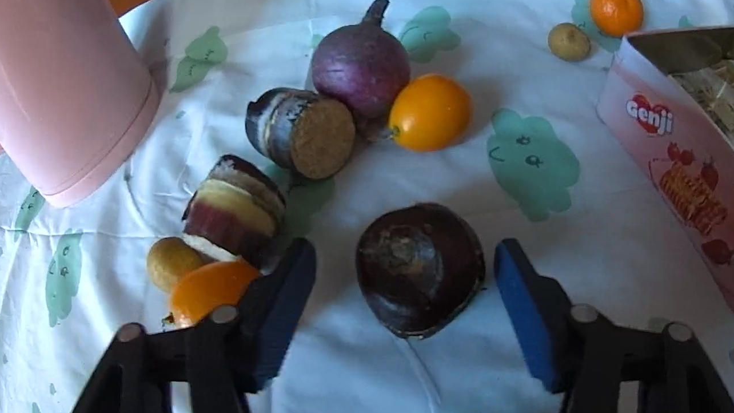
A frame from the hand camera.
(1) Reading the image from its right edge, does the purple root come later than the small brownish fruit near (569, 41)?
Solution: Yes.
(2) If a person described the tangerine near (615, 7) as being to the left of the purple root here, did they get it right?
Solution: No.
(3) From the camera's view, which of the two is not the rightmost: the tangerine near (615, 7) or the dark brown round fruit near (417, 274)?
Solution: The dark brown round fruit.
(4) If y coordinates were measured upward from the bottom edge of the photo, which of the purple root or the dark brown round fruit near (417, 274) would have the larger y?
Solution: The purple root.
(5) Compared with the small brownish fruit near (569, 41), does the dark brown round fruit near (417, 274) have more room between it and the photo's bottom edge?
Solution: No.
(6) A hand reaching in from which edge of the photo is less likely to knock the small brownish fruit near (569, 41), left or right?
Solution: Left.
